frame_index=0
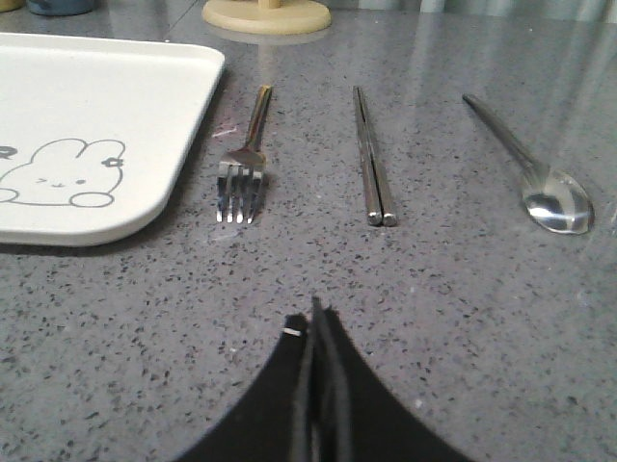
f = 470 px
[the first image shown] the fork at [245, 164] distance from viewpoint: 24.5 centimeters
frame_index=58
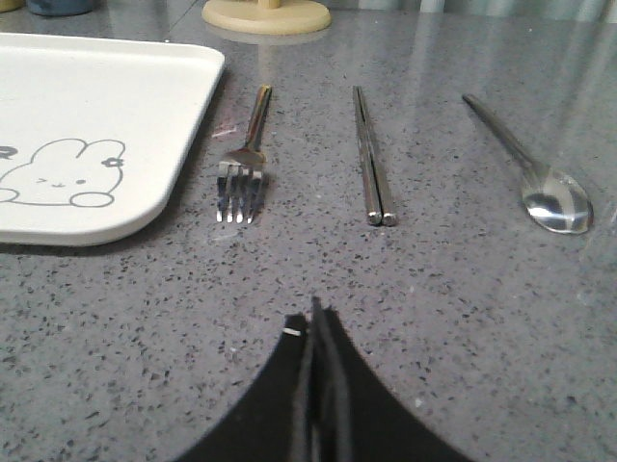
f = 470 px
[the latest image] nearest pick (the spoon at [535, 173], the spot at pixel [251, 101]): the spoon at [535, 173]
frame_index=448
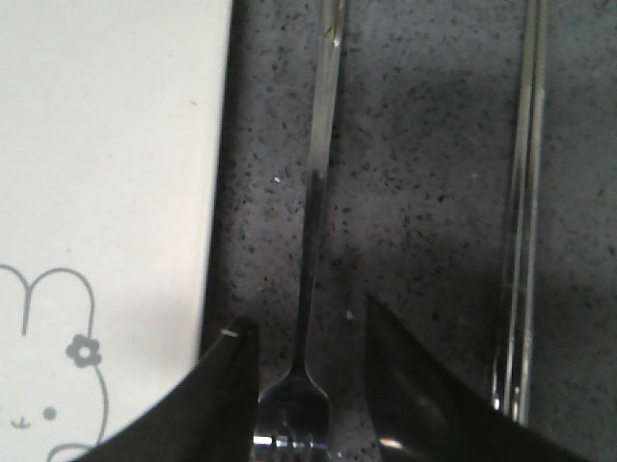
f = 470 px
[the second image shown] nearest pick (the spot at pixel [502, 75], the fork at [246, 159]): the fork at [246, 159]
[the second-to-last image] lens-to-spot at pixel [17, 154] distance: 26.6 centimeters
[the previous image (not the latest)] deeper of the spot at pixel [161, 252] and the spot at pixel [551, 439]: the spot at pixel [161, 252]
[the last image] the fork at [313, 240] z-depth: 16.7 centimeters
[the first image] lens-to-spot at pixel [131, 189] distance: 24.4 centimeters
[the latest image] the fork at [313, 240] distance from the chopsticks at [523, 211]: 7.5 centimeters
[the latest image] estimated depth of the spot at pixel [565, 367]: 16.7 centimeters
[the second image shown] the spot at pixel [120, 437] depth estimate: 14.1 centimeters
